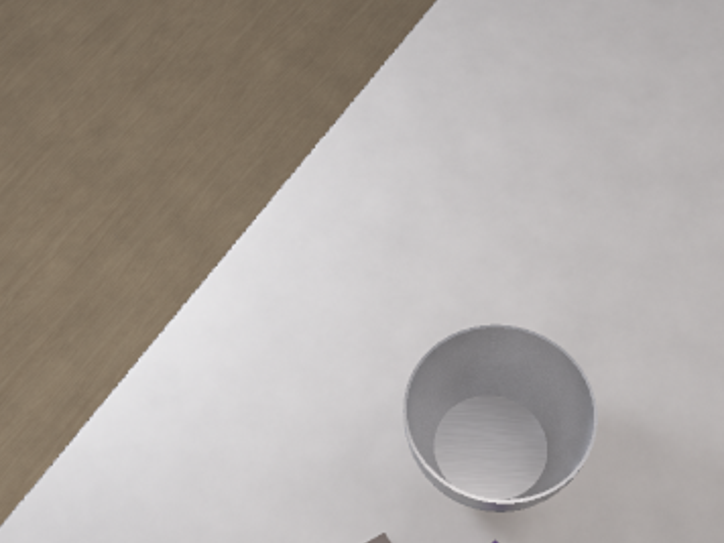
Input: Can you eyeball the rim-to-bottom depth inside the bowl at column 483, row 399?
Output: 3.2 inches
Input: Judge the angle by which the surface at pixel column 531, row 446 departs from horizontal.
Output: 0 degrees
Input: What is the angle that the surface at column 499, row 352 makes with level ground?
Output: 74 degrees
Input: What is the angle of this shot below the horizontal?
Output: 60 degrees
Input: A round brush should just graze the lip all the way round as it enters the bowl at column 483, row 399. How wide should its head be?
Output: 6.2 inches
